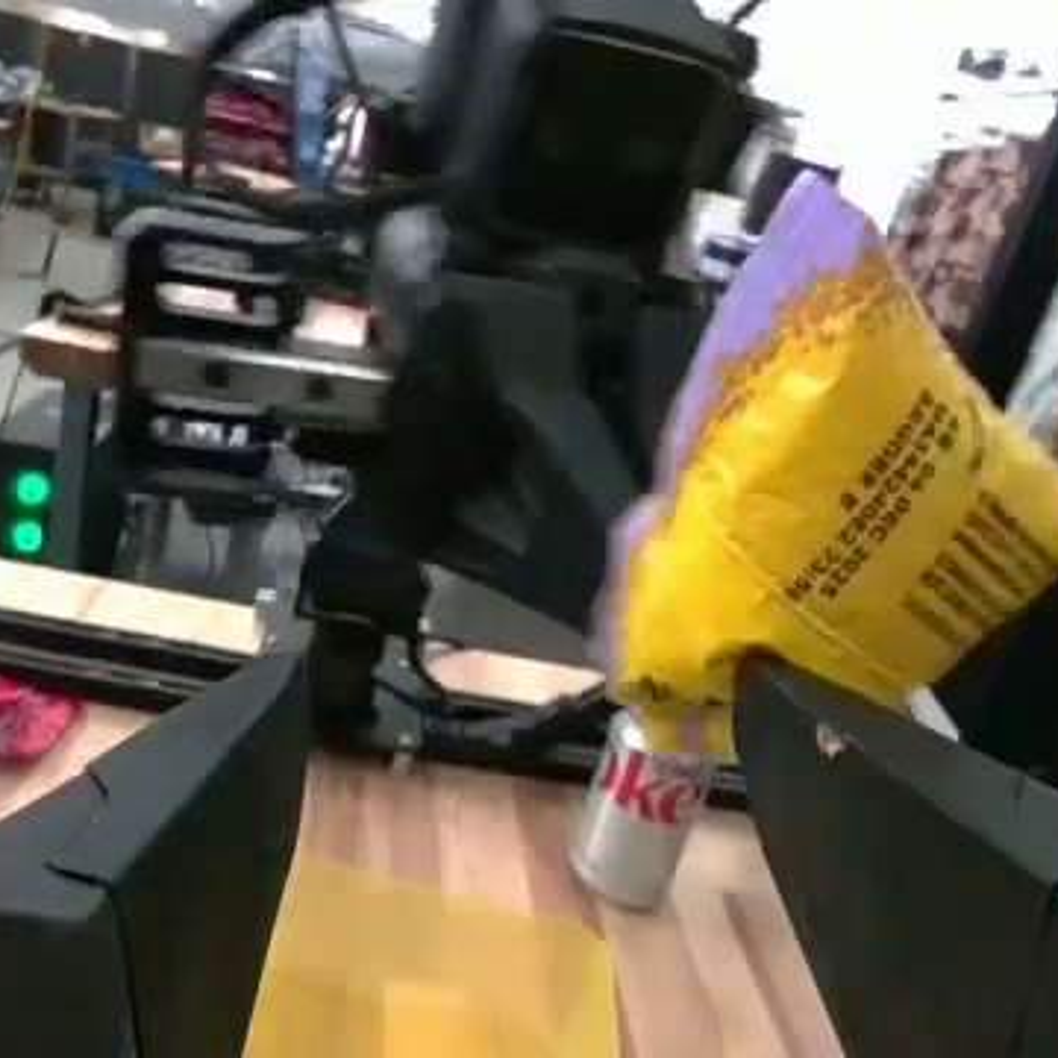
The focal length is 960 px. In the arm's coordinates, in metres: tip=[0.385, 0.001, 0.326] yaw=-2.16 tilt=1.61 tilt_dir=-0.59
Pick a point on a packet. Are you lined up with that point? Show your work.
Packet: pixel (839, 483)
Spot straight below the gripper: below the picture
Offset right in the picture ~ 0.026 m
Offset up in the picture ~ -0.002 m
Picture right, in the arm's axes = (cos(yaw), sin(yaw)) = (cos(-2.16), sin(-2.16)) = (-0.556, -0.831)
Picture up, in the arm's axes = (-sin(yaw), cos(yaw)) = (0.831, -0.556)
Move = offset right * picture right + offset up * picture up = 0.026 * (-0.556, -0.831) + (-0.002) * (0.831, -0.556) = (-0.016, -0.020) m
New position = tip + move = (0.385, 0.001) + (-0.016, -0.020) = (0.369, -0.019) m
Distance to move = sqrt((-0.016)**2 + (-0.020)**2) = 0.026 m
Lined up (within 0.02 m)? 0.026 >= 0.02, so no
